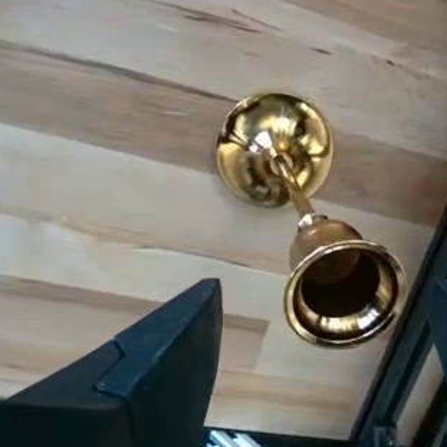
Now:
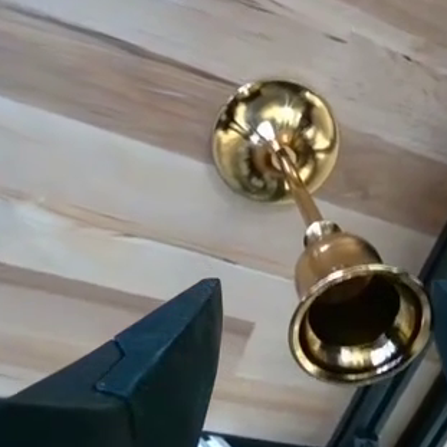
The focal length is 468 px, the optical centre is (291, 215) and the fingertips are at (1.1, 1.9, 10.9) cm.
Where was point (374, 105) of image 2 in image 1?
[363, 108]
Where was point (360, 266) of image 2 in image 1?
[341, 242]
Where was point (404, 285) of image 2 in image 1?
[380, 256]
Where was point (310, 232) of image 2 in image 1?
[302, 223]
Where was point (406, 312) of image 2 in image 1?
[385, 283]
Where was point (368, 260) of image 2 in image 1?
[350, 238]
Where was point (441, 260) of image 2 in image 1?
[441, 249]
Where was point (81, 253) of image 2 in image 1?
[103, 266]
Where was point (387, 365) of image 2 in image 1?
[372, 329]
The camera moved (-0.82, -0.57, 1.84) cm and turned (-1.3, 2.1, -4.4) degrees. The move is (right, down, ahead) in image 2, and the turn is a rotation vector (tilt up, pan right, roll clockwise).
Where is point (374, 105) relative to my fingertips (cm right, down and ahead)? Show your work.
Match in image 1: (363, 108)
Lens distortion: small
With the camera's turn undone = (363, 108) rotated by (1.3, -2.1, 4.4) degrees = (354, 103)
Parallax in x = 354 - 374 = -20 px
Pixels from centre = 354 - 291 = 63 px
Depth = (focal length · move right - pixels from centre · move ahead) / parallax = (468 · (-0.82) - 63 · 1.84) / (-20) = (-383.76 - 115.92) / (-20) = -499.68 / (-20) = 25.0 cm
Right of the camera = (x - centre x) · depth / focal length = (374 - 291) · 25.0 / 468 = 4.4 cm
Down from the camera = (y - centre y) · depth / focal length = (105 - 215) · 25.0 / 468 = -5.9 cm
From the fingertips = (right, down, depth) - fingertips = (4.4, -5.9, 25.0) - (1.1, 1.9, 10.9) = (3.3, -7.8, 14.1) cm
If I closed now, would that point be between the fingertips? no
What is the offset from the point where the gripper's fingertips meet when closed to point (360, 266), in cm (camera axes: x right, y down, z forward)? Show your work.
Match in image 1: (341, 242)
Lens distortion: small
With the camera's turn undone = (341, 242) rotated by (1.3, -2.1, 4.4) degrees = (322, 234)
Parallax in x = 322 - 360 = -38 px
Pixels from centre = 322 - 291 = 31 px
Depth = (focal length · move right - pixels from centre · move ahead) / parallax = (468 · (-0.82) - 31 · 1.84) / (-38) = (-383.76 - 57.04) / (-38) = -440.8 / (-38) = 11.6 cm
Right of the camera = (x - centre x) · depth / focal length = (360 - 291) · 11.6 / 468 = 1.7 cm
Down from the camera = (y - centre y) · depth / focal length = (266 - 215) · 11.6 / 468 = 1.3 cm
From the fingertips = (right, down, depth) - fingertips = (1.7, 1.3, 11.6) - (1.1, 1.9, 10.9) = (0.6, -0.6, 0.7) cm
If I closed now, would that point be between the fingertips? maybe
